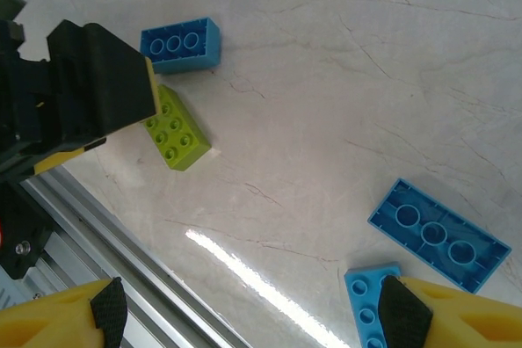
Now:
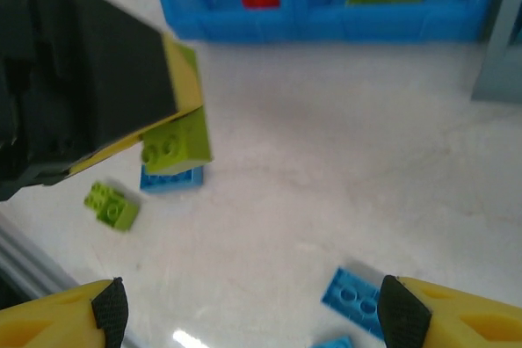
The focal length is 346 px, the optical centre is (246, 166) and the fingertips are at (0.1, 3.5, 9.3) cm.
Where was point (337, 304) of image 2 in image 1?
[391, 227]
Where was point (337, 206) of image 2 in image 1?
[401, 99]
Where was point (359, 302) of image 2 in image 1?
[422, 227]
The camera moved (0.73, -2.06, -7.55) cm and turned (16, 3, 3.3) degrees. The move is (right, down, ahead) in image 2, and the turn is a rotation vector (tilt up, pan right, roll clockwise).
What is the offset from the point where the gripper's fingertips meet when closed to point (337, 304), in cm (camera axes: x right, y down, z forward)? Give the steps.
Match in image 1: (391, 227)
Lens distortion: small
Without the rotation = (391, 227) rotated by (-16, -3, -3.3) degrees = (388, 323)
Disparity in x = 388 - 337 = 51 px
Pixels from centre = 388 - 246 = 142 px
Depth = (focal length × move right - pixels from centre × move ahead) / disparity = (346 × 0.73 - 142 × (-7.55)) / 51 = (252.58 - (-1072.1)) / 51 = 1324.68 / 51 = 26.0 cm
Right of the camera = (x - centre x) × depth / focal length = (337 - 246) × 26.0 / 346 = 6.8 cm
Down from the camera = (y - centre y) × depth / focal length = (304 - 166) × 26.0 / 346 = 10.4 cm
Offset = (right, down, depth) - fingertips = (6.8, 10.4, 26.0) - (0.1, 3.5, 9.3) = (6.7, 6.9, 16.7) cm
Between the fingers? no
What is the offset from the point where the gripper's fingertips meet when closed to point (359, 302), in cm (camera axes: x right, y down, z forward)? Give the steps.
Match in image 1: (422, 227)
Lens distortion: small
Without the rotation = (422, 227) rotated by (-16, -3, -3.3) degrees = (420, 321)
Disparity in x = 420 - 359 = 61 px
Pixels from centre = 420 - 246 = 174 px
Depth = (focal length × move right - pixels from centre × move ahead) / disparity = (346 × 0.73 - 174 × (-7.55)) / 61 = (252.58 - (-1313.7)) / 61 = 1566.28 / 61 = 25.7 cm
Right of the camera ≈ 8.5 cm
Down from the camera ≈ 10.2 cm
Offset = (right, down, depth) - fingertips = (8.5, 10.2, 25.7) - (0.1, 3.5, 9.3) = (8.4, 6.7, 16.4) cm
Between the fingers? no
